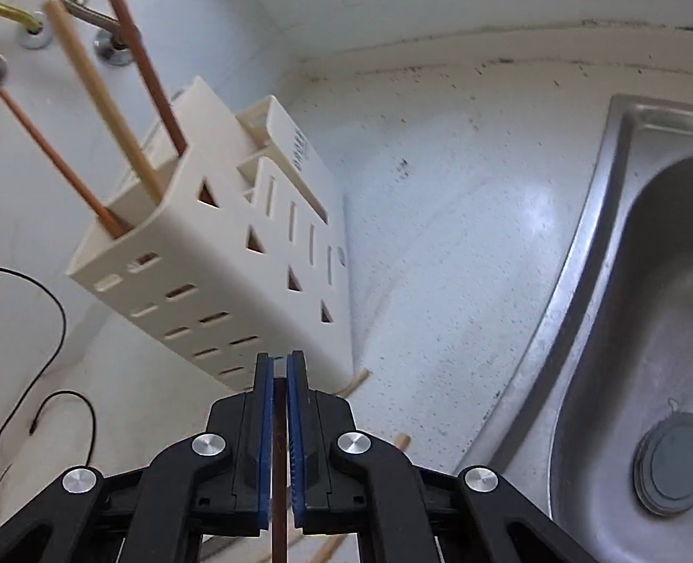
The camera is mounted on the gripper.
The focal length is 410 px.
The camera is separated from the spot at column 344, row 508 by 7 centimetres.
Seen from the camera, the spot at column 29, row 80 lies at a depth of 34 centimetres.
From the look of it, the spot at column 200, row 467 is 7 centimetres from the camera.
The distance between the camera and the spot at column 316, row 161 comes out to 34 centimetres.
